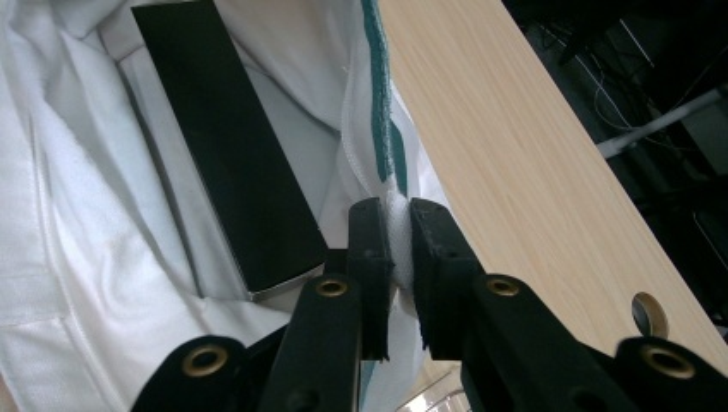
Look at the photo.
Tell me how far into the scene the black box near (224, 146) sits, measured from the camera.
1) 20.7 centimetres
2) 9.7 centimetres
1
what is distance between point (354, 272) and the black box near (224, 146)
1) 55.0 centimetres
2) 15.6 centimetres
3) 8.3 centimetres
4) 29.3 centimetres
2
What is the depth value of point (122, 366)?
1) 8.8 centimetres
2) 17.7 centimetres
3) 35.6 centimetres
2
